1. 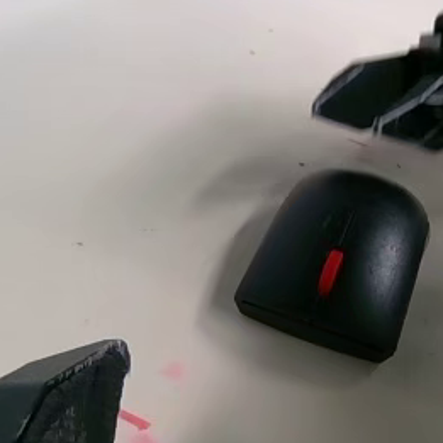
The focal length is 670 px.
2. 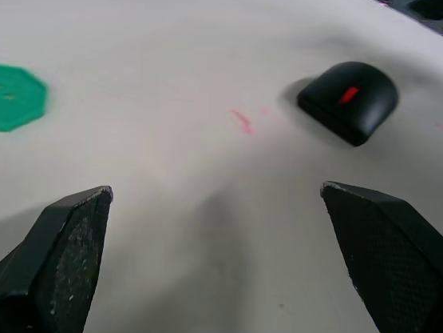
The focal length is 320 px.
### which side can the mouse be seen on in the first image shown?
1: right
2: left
1

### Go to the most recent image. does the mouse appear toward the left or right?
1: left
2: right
2

